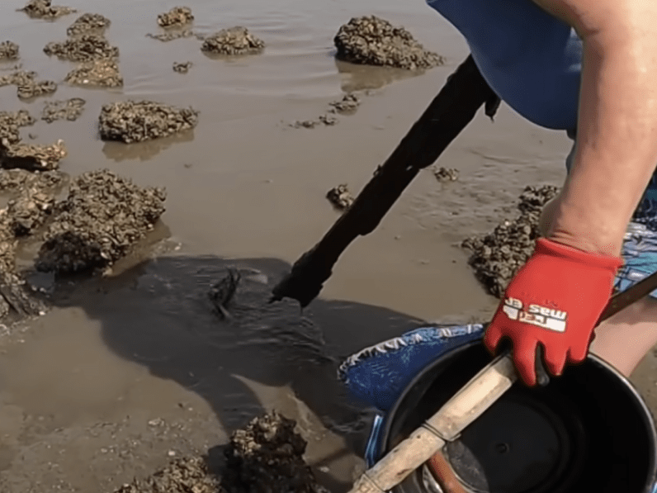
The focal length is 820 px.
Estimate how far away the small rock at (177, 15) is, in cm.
752.0
